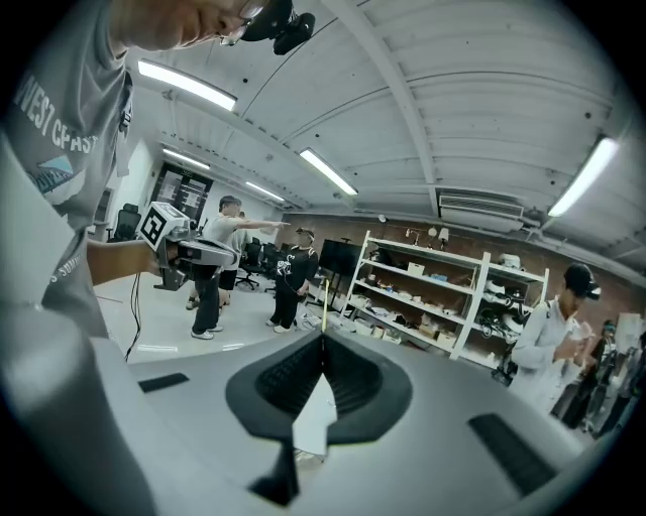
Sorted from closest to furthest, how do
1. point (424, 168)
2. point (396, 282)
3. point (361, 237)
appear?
point (424, 168) < point (396, 282) < point (361, 237)

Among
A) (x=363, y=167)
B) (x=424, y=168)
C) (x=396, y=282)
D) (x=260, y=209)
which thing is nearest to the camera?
(x=424, y=168)

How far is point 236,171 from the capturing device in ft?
10.06

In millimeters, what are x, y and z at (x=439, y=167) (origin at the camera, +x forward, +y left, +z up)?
(1288, -1277, 962)

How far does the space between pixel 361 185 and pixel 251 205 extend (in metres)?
4.11

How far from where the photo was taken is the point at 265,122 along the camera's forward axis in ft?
5.09

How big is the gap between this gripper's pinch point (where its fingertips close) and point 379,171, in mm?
2363

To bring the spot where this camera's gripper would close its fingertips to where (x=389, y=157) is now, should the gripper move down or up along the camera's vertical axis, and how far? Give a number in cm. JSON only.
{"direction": "up", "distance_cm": 125.8}

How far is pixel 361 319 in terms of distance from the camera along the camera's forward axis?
94.45 inches

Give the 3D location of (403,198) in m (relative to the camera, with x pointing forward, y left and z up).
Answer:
(2.146, -1.260, 0.903)

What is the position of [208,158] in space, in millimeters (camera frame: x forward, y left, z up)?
(2608, 2583, 2188)

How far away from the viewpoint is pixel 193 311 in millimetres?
1697

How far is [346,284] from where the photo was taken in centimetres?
321.2

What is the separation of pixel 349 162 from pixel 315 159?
1.744 feet

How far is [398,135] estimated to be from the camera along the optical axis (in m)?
1.23

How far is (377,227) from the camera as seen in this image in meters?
3.22

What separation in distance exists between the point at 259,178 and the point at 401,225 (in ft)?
11.25

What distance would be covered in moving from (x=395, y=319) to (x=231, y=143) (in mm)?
4209

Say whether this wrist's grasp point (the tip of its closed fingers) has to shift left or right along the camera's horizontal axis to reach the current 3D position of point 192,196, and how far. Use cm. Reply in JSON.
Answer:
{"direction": "left", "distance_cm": 414.1}

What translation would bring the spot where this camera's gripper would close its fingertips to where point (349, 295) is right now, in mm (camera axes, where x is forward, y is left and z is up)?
(2642, -505, -699)

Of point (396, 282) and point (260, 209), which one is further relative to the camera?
point (260, 209)

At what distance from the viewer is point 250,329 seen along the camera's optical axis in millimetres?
2013

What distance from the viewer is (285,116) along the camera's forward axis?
1407 millimetres

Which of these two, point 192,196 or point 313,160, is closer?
point 313,160

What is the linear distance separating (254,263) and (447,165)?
4333 mm

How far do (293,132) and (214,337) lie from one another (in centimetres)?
281.4

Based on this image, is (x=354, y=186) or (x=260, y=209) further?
(x=260, y=209)
